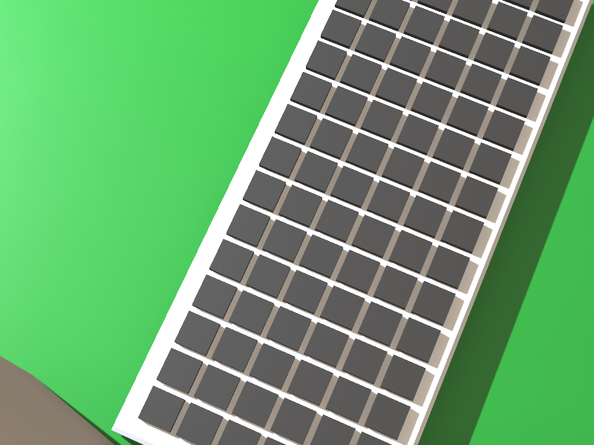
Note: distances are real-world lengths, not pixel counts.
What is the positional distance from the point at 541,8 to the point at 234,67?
0.526 ft

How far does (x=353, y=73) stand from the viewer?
50.8 cm

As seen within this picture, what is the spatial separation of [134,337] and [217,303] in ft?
0.15

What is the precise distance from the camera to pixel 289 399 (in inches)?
18.13

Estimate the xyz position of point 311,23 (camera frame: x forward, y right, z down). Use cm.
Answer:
(51.9, 0.7, -10.2)

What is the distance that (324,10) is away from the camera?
0.52 meters

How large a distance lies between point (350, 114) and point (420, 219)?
0.207ft

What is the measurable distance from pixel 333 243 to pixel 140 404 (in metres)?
0.12

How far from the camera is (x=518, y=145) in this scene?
49.9 centimetres

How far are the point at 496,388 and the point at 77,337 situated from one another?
0.20 m

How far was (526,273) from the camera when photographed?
0.49 metres

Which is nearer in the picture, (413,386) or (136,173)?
(413,386)

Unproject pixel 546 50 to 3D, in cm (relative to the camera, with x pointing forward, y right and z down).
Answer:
(51.3, 12.6, -8.7)

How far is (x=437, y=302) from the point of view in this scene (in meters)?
0.47

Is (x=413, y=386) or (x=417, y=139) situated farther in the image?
(x=417, y=139)

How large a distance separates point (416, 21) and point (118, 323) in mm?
212

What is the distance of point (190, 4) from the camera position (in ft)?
1.77

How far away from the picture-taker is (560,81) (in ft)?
1.68

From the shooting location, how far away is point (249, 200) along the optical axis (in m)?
0.49

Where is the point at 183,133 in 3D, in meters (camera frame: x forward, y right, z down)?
(0.517, -0.058, -0.045)
